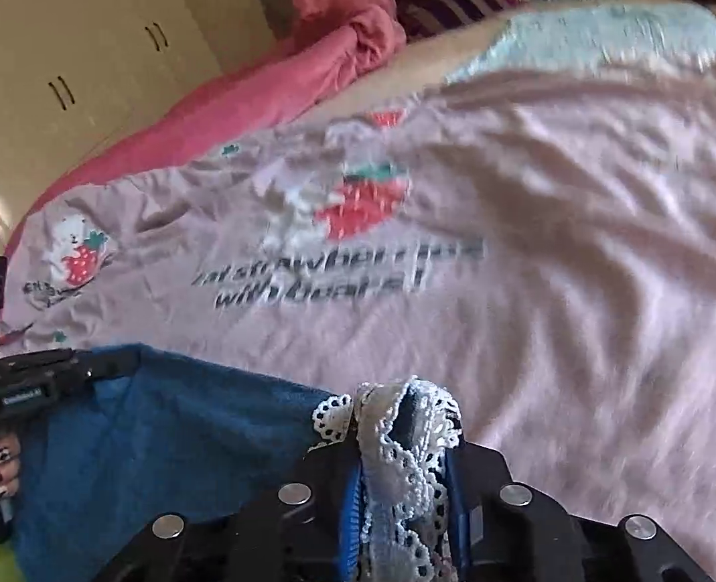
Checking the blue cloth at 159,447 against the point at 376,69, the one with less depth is the blue cloth at 159,447.
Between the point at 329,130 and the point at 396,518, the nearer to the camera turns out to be the point at 396,518.
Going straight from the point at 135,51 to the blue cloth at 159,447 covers 2.894 m.
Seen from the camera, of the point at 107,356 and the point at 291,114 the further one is the point at 291,114.
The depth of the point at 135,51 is 2.105 m.
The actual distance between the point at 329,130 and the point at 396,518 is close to 0.552 m.
